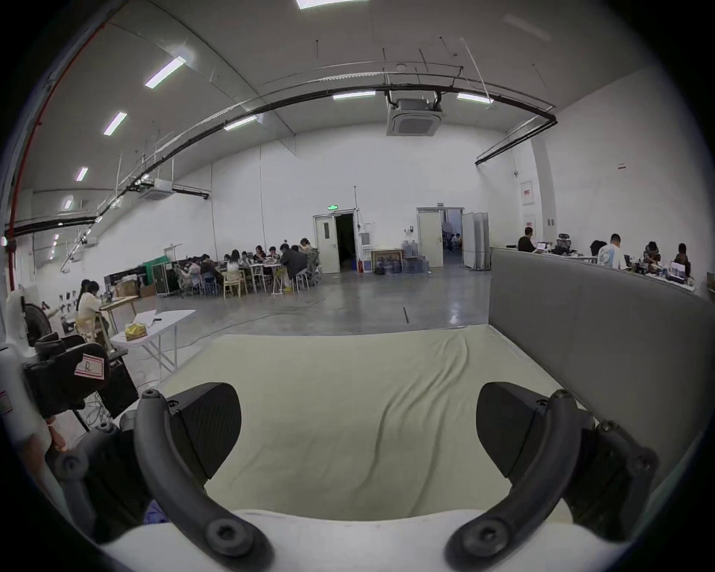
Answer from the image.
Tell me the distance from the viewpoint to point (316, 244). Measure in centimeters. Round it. 725 cm
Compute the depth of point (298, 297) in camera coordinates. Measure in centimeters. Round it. 457 cm
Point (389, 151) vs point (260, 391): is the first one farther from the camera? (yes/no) yes
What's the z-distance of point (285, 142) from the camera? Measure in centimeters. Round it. 574 cm
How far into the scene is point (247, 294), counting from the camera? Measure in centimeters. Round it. 525 cm
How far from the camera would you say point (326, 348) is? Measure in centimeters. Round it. 119 cm
